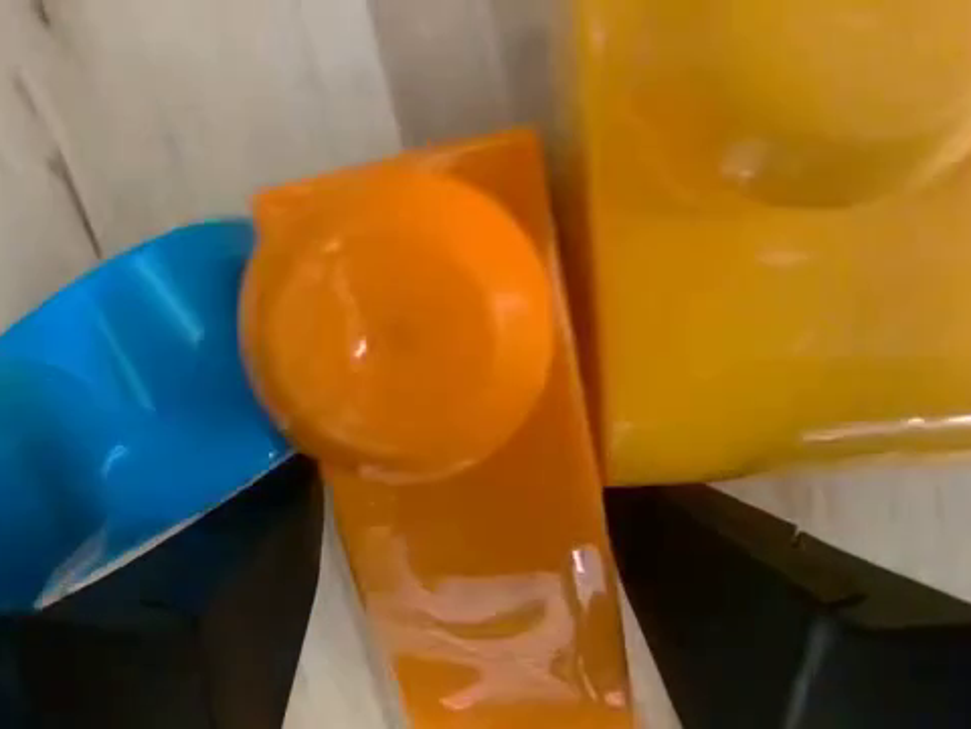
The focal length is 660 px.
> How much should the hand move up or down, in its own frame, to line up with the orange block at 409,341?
up 0.034 m
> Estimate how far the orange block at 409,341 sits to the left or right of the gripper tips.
left 0.011 m
